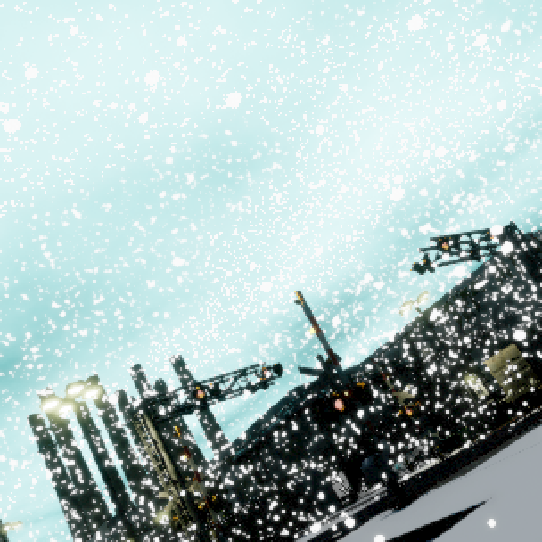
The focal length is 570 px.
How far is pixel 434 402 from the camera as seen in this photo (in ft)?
181

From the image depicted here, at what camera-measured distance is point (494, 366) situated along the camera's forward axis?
37435 mm

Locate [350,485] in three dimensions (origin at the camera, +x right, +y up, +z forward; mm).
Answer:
(6534, -17956, 44938)

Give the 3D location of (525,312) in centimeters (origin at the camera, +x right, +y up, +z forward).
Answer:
(2816, -534, 6467)

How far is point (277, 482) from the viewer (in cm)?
5262

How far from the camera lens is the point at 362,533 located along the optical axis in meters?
14.1

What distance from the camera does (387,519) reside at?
1437 cm

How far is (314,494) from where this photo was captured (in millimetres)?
49330

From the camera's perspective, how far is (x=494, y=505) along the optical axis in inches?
306

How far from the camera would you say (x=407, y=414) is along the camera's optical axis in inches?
1354

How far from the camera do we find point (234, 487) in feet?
191

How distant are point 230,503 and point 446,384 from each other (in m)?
26.0

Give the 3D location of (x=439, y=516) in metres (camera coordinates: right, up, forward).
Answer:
(3.02, -4.44, 9.74)
